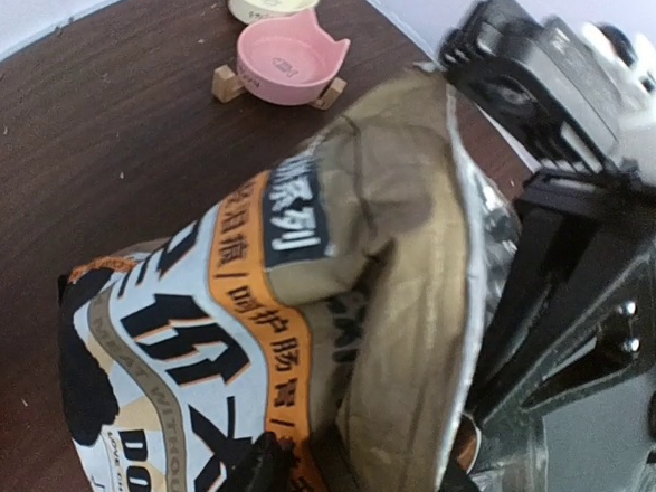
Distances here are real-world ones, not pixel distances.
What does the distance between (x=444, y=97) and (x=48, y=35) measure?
22.79 inches

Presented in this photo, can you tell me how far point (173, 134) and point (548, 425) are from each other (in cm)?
60.8

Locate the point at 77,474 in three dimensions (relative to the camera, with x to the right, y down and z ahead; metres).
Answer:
(-0.235, 0.208, 0.250)

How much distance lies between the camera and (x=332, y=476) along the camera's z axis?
0.080 m

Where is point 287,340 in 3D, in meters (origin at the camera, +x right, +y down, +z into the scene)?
(-0.012, 0.027, 0.105)

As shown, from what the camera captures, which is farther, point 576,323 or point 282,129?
point 282,129

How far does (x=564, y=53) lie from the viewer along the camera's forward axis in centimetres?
7.0

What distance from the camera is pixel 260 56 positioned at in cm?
43.0

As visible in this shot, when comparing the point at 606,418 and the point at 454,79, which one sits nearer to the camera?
the point at 454,79

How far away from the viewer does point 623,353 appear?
10.5 cm

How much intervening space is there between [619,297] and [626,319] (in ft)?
0.047

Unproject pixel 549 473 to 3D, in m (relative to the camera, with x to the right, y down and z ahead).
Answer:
(0.307, 0.318, 0.394)

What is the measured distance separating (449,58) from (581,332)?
90mm

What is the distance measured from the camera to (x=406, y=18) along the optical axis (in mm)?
622

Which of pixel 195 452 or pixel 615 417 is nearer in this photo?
pixel 195 452

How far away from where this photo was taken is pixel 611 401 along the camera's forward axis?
47.3 cm

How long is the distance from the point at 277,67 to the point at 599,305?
1.457 feet

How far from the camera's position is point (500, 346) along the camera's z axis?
0.375 feet

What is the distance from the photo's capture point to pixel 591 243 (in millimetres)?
100

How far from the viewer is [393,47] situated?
0.559 m

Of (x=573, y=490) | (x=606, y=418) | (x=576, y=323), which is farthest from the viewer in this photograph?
(x=606, y=418)

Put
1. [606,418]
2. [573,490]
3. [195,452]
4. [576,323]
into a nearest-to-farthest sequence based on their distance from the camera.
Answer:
[576,323], [195,452], [573,490], [606,418]

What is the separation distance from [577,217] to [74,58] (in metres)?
0.554
